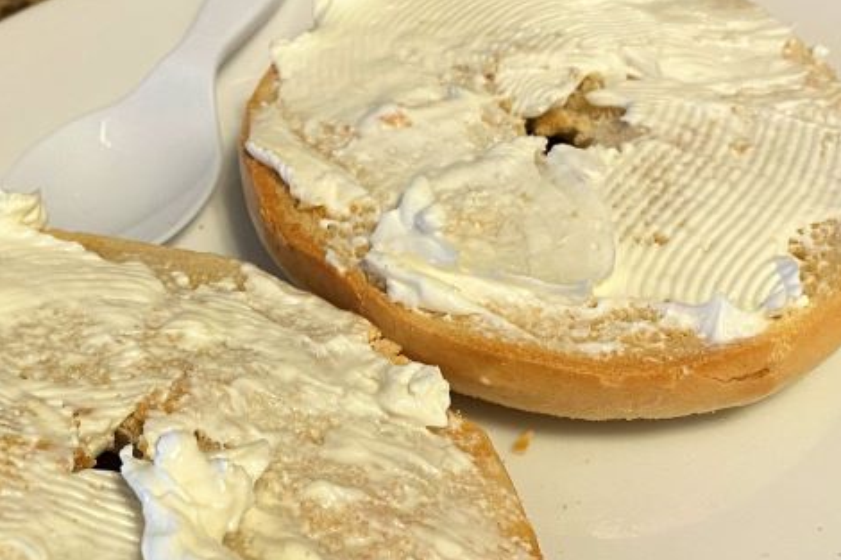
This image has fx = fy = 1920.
distance from the white plastic spoon near (179, 93) to the bagel hole near (582, 122) is roughly six centimetres
Relative to the camera, the bagel hole near (582, 122) sits at a depth of twenty-eight centimetres.
